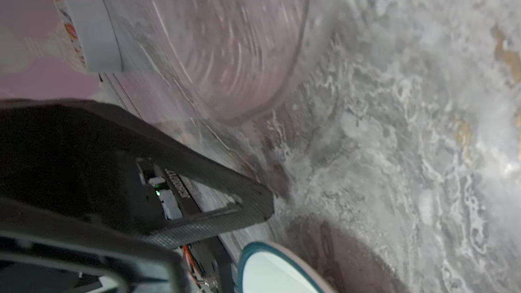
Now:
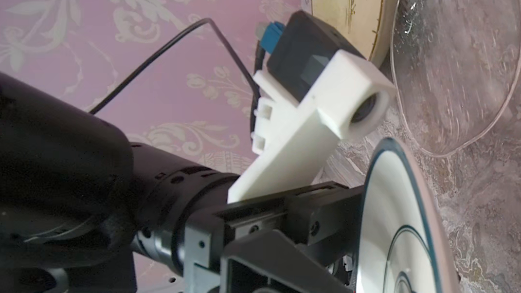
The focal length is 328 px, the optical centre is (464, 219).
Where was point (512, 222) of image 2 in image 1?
[379, 242]
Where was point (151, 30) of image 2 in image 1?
out of view
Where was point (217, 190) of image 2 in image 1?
moved
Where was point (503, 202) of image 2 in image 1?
[363, 200]
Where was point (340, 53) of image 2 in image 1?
moved
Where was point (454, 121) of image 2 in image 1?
out of view
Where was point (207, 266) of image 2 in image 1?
out of view
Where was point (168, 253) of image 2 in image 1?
out of view
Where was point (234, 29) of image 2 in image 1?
out of view
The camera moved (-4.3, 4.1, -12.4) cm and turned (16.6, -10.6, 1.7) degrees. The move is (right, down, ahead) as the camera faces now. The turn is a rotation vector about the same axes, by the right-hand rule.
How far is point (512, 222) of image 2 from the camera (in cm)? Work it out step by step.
Same point in image 1: (379, 242)
Lens distortion: small
With the camera's turn undone = (379, 242) rotated by (-16.6, 10.6, -1.7) degrees = (441, 342)
Disparity in y = 342 - 222 = 120 px
Pixels from centre = 342 - 219 = 123 px
Depth = (focal length · move down - pixels from centre · move ahead) / disparity = (328 · 4.1 - 123 · (-12.4)) / 120 = (1344.8 - (-1525.2)) / 120 = 2870 / 120 = 23.9 cm
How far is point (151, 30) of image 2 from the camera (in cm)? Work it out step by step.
Same point in image 1: out of view, so can't triangulate
Estimated depth ≈ 47.4 cm
